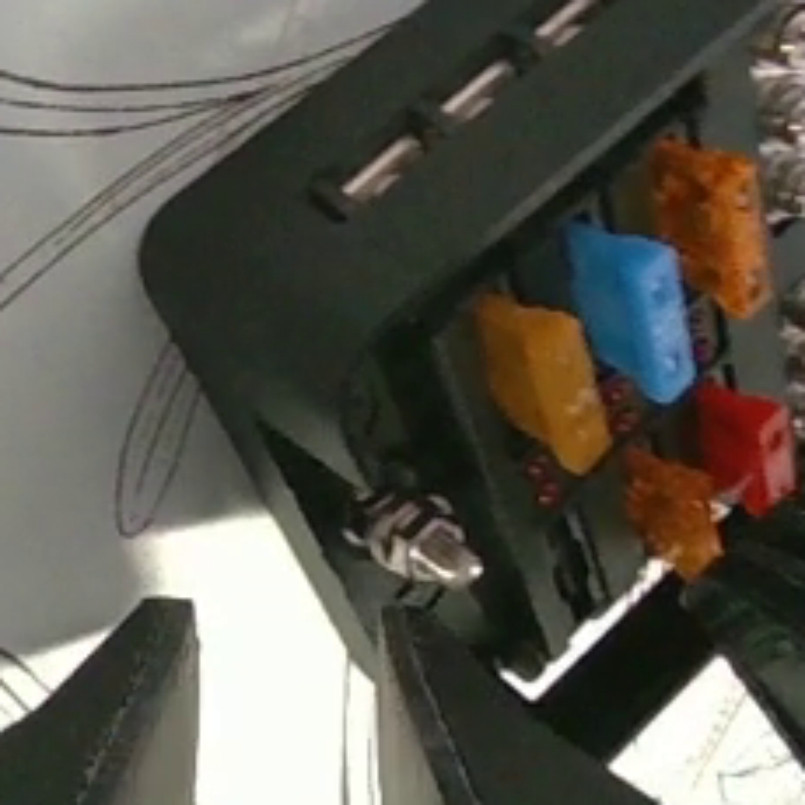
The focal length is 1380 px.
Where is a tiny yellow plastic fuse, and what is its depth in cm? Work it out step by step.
Location: (533, 344)
Endpoints: (490, 394), (592, 369)
Span in pixels = sqrt((592 - 490)^2 + (394 - 369)^2) = 105 px
Real span ≈ 1.0 cm
Distance from the camera = focal length * real span / span in pixels = 1380 * 1.0 / 105 = 13.1 cm
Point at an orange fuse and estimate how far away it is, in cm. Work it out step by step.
Location: (705, 187)
Endpoints: (660, 233), (764, 223)
Span in pixels = sqrt((764 - 660)^2 + (233 - 223)^2) = 104 px
Real span ≈ 1.0 cm
Distance from the camera = focal length * real span / span in pixels = 1380 * 1.0 / 104 = 13.3 cm
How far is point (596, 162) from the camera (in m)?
0.13
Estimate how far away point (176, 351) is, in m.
0.14
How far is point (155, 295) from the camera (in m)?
0.13
